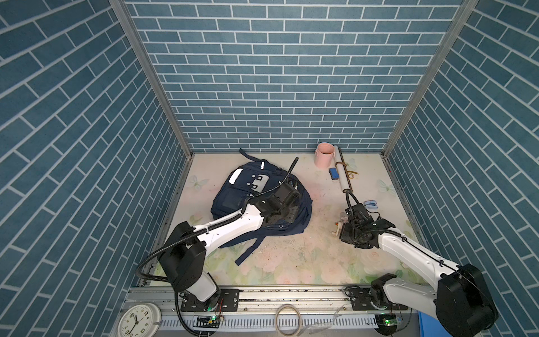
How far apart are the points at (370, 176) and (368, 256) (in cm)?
45.0
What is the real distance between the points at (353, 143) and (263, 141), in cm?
52.9
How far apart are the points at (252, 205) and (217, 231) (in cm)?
13.1
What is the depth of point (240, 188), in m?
0.998
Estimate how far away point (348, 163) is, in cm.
118.9
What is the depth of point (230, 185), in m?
1.028
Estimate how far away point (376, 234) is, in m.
0.596
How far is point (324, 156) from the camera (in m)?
1.101
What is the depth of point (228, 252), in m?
0.868
